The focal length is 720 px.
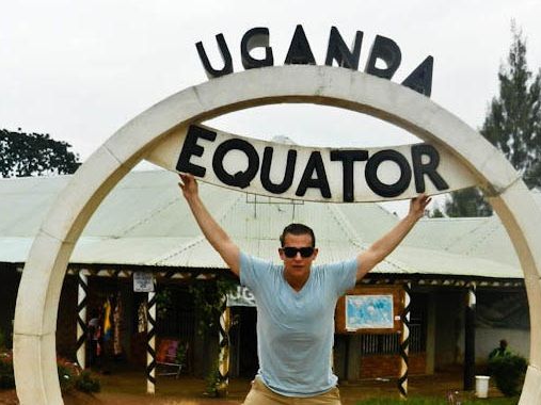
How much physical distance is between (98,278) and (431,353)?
9041 mm

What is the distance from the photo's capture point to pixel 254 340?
1716 centimetres

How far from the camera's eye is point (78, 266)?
1510cm

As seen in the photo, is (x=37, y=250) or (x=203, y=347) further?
(x=203, y=347)

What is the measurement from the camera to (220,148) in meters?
5.85

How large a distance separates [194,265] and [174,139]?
8.33m

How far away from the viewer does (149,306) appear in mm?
14703

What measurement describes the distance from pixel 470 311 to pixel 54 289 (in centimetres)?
1268

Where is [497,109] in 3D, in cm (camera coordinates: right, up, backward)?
(1415, 581, -4454)

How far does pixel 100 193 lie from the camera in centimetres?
601

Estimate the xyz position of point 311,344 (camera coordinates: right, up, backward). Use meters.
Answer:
(0.23, -0.82, -4.16)

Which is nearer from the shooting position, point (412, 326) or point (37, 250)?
point (37, 250)

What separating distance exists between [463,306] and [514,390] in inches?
216

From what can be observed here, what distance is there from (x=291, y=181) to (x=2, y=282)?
18.0m

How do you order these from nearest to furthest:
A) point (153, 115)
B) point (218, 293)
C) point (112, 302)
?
1. point (153, 115)
2. point (218, 293)
3. point (112, 302)

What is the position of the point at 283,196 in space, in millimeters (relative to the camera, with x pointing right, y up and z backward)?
(105, 48, -5878)

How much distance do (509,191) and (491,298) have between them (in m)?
15.5

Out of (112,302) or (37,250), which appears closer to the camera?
(37,250)

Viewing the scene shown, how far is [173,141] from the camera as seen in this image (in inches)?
234

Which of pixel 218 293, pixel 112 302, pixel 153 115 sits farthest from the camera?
pixel 112 302

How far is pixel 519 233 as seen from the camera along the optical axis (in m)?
5.97

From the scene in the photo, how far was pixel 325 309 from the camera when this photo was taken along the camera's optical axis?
4.19 meters

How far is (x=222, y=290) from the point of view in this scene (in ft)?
47.3
